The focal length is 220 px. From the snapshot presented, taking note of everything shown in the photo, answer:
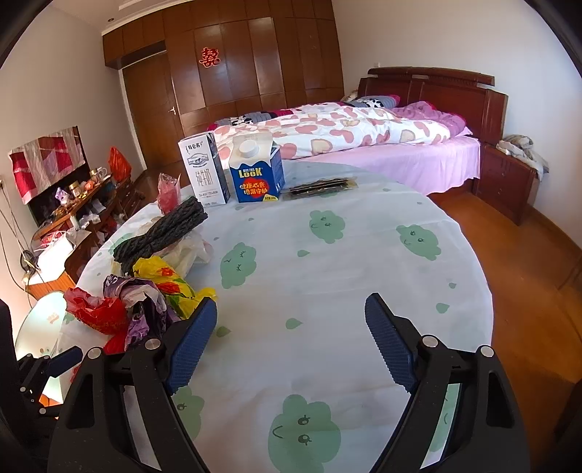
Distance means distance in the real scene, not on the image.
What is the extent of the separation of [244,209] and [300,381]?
27.3cm

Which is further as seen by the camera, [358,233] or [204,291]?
[358,233]

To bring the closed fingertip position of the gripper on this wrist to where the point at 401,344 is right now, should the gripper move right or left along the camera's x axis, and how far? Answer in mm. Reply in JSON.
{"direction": "right", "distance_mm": 41}

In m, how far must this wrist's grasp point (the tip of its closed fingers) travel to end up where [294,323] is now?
0.061

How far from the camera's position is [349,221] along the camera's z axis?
0.280 metres

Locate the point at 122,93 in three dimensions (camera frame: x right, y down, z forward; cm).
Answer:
(-280.2, -245.2, 239.4)

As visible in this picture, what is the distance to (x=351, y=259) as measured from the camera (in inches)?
8.97

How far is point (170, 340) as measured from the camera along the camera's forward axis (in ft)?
0.237

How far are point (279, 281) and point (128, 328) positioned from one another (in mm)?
151

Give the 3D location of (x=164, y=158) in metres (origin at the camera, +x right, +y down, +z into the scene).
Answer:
(-2.163, -1.404, 3.339)

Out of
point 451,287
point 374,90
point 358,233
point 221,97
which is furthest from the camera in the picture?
point 221,97

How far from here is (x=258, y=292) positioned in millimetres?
213

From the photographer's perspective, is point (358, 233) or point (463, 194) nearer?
point (358, 233)

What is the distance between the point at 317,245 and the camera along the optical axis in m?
0.256

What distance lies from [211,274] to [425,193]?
1.362m

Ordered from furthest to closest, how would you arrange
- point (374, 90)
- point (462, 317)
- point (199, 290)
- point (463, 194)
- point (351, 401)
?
point (374, 90) > point (463, 194) > point (199, 290) > point (462, 317) > point (351, 401)

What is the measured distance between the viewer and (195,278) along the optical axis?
0.241 m

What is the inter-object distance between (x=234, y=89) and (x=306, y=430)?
3536mm

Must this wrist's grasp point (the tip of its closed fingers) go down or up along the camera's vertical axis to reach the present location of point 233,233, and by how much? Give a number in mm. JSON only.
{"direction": "up", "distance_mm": 44}

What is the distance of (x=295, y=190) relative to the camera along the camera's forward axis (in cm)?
35.2

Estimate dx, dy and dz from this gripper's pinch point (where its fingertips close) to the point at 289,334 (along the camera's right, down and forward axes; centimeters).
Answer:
(0.0, 4.1, 4.2)

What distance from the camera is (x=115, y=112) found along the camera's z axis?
2233mm

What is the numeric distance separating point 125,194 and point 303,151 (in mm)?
1723

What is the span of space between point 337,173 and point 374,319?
35.5cm

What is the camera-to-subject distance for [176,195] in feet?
0.743

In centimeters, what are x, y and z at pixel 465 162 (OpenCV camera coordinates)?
(127.5, -54.8, 117.6)
